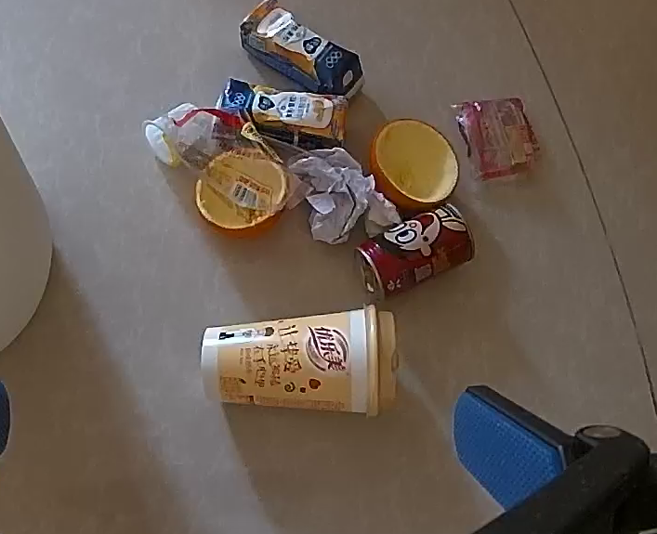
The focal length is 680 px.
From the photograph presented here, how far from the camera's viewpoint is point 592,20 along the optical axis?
0.680 meters

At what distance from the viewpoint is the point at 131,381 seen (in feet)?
1.699

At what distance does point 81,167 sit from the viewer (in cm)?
56.9

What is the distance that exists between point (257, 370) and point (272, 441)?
3.02 inches

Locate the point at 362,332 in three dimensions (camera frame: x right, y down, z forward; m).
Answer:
(0.023, 0.044, 0.466)

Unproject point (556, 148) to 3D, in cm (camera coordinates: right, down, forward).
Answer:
(21.7, -10.8, 62.2)

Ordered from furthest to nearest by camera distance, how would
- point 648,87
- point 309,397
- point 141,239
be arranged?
point 648,87
point 141,239
point 309,397

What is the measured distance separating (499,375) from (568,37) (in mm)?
362

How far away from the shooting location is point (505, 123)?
1.963 feet

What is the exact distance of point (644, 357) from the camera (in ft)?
1.878

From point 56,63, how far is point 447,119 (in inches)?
14.61

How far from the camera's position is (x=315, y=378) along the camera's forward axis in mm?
467

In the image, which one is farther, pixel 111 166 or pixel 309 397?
pixel 111 166

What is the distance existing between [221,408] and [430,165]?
0.255 metres

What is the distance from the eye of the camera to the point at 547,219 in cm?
59.8

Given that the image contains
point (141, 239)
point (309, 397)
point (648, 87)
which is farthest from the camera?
point (648, 87)

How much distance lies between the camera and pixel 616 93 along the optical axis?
65.3 centimetres

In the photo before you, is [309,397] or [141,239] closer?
[309,397]

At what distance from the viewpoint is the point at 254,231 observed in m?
0.530

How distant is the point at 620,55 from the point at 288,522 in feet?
1.846

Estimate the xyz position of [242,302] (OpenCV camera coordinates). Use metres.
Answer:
(-0.068, 0.028, 0.547)

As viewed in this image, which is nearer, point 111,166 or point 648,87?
point 111,166

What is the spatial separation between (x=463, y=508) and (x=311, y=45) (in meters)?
0.400
